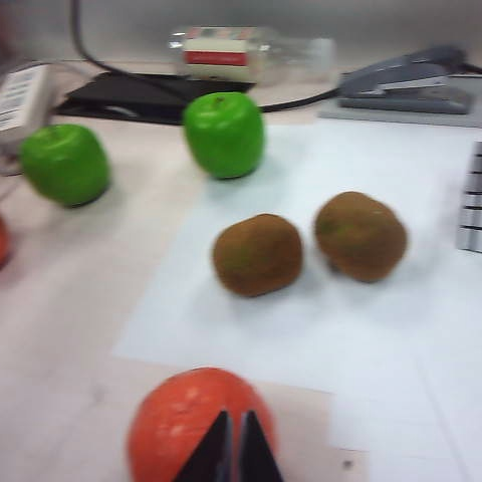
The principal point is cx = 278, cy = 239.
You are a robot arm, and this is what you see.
xyz of the white power strip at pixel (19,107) relative to the camera, in centimetres, axes x right, y down, z forward. -> (-31.7, -16.1, 56.1)
Express the location of the green apple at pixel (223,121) relative to the camera as a 3D vector in centimetres, with the axes being x right, y down, z forward. -> (-5.0, -10.6, 40.7)
